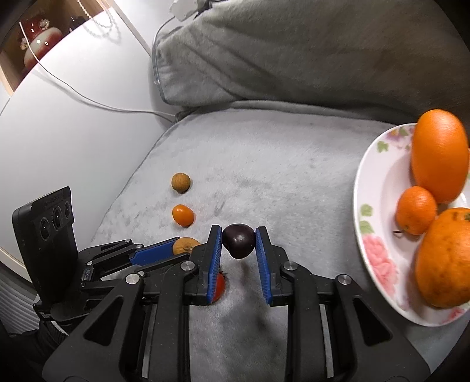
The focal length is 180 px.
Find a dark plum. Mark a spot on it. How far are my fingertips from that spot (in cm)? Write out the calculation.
Where the fingertips would meet: pixel (237, 235), depth ~ 12.9 cm
Dark plum: pixel (239, 240), depth ~ 11.5 cm
Ahead = object depth - fingertip depth = 11.5 - 12.9 = -1.4 cm
Right of the fingertips ~ 0.1 cm
Down from the fingertips ~ -0.1 cm
Total distance = sqrt(ahead**2 + right**2 + down**2) = sqrt((-1.4)**2 + 0.1**2 + (-0.1)**2) = 1.4 cm
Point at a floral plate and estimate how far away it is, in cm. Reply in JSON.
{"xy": [376, 264], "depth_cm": 8.0}
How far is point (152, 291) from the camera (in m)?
0.064
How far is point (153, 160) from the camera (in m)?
0.355
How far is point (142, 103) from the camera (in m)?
0.352
